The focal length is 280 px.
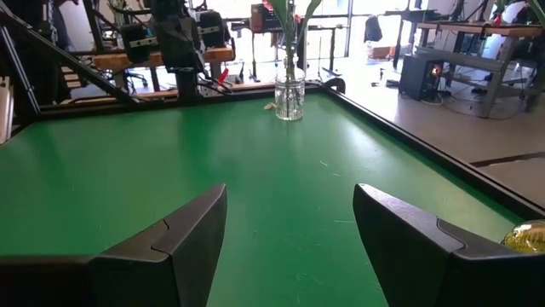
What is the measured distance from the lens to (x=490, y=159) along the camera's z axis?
2084 mm

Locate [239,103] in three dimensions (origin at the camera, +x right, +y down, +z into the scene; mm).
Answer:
(-80, -124, 722)

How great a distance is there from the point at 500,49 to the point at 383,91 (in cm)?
132.4

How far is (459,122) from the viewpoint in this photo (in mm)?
2764

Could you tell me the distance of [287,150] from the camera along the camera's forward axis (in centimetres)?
47.5

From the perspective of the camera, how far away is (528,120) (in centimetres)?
274.8

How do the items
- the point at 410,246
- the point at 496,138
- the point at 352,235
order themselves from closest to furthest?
the point at 410,246, the point at 352,235, the point at 496,138

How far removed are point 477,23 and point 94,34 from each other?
3.49m

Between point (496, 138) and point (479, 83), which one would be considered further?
point (479, 83)

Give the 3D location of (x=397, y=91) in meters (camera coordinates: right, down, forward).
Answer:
(1.727, -0.809, 3.752)

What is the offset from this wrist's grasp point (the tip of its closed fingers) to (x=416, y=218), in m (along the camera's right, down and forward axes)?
(0.029, 0.000, -0.035)

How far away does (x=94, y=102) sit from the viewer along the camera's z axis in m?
0.70

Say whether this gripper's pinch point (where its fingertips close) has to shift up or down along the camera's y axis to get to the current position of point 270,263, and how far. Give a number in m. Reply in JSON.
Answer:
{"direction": "down", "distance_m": 0.090}

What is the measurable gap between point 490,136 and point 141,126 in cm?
290.6

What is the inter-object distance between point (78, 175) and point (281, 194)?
31.3cm

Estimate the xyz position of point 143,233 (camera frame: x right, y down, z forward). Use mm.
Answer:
(-31, 20, 66)

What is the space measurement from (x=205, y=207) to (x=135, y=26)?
52.0 cm

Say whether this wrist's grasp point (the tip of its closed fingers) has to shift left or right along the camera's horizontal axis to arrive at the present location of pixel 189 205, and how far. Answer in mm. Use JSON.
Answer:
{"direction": "left", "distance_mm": 35}

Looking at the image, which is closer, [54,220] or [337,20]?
[54,220]

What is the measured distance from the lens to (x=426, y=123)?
2.76 m

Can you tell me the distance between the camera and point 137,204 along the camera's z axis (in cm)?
35.2

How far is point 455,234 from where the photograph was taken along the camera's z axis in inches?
2.60

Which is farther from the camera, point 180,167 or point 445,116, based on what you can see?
point 445,116

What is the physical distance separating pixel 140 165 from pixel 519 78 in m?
3.90

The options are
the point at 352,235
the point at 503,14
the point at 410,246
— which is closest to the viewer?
the point at 410,246

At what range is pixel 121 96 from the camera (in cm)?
66.0

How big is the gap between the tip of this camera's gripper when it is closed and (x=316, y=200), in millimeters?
250
